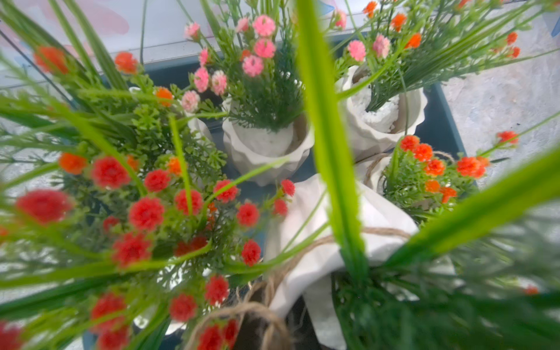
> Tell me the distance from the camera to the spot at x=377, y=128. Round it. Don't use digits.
twenty-one centimetres
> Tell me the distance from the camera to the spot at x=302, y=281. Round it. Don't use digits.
eight centimetres
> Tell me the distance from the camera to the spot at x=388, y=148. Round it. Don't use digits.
twenty centimetres
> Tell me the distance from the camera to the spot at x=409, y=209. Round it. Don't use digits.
fourteen centimetres
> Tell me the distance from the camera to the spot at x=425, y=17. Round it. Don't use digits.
thirteen centimetres
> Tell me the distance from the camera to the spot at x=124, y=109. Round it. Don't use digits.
nine centimetres
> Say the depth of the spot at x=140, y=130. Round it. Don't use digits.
nine centimetres
